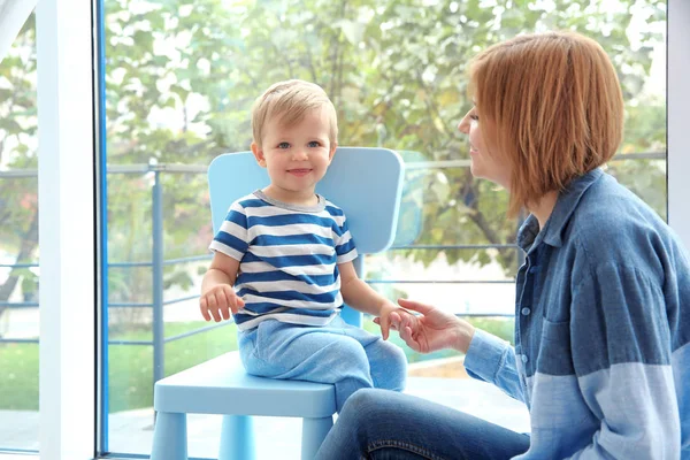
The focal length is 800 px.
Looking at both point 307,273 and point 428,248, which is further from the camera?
point 428,248

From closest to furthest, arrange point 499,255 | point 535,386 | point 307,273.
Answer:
1. point 535,386
2. point 307,273
3. point 499,255

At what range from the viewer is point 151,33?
1.77 m

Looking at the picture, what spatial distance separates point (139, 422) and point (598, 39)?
1245mm

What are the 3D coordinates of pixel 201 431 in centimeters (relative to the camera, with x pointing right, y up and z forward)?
(-31, -43, 172)

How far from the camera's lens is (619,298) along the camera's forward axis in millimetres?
716

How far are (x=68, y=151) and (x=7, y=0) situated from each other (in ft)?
1.08

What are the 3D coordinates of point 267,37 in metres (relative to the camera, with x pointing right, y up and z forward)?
(-0.16, 0.40, 1.67)

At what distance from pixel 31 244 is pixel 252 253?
89 centimetres

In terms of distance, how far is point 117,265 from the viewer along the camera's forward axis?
177 cm

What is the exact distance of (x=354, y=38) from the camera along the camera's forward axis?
5.31 ft

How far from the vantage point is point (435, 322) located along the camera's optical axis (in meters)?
1.11

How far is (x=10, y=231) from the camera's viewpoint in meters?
1.87

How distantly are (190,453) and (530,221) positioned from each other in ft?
3.53

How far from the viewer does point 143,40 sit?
1770 mm

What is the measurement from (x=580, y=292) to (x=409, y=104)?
0.91 metres

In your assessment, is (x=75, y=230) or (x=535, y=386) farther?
(x=75, y=230)

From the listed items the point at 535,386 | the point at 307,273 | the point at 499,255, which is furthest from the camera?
the point at 499,255

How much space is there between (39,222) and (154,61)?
0.43 meters

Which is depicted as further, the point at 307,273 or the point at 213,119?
the point at 213,119

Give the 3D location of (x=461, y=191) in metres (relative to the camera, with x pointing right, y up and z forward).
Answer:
(0.23, 0.08, 1.57)

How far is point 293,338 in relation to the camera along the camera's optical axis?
1.12m

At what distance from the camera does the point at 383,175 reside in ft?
4.32
